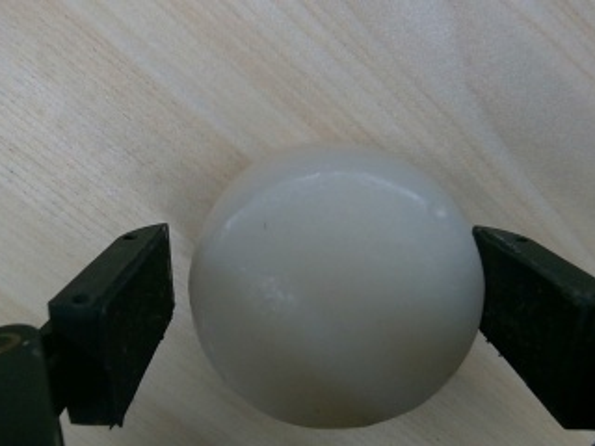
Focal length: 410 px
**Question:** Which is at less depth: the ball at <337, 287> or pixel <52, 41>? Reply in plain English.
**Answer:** The nearer one is the ball at <337, 287>.

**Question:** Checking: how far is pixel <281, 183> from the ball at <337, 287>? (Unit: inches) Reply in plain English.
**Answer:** Looks like 0.9 inches.

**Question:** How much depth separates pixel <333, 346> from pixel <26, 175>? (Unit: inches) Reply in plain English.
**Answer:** Around 1.4 inches, I think.

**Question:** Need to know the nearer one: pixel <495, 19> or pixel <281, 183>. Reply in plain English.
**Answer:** Pixel <281, 183> is the nearer one.

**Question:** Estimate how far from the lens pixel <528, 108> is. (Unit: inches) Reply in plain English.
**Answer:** Pixel <528, 108> sits about 4.4 inches away.

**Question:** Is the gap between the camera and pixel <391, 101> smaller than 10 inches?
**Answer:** yes

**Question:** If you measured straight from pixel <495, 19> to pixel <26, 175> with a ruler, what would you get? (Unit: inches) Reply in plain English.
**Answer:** About 5.4 inches apart.

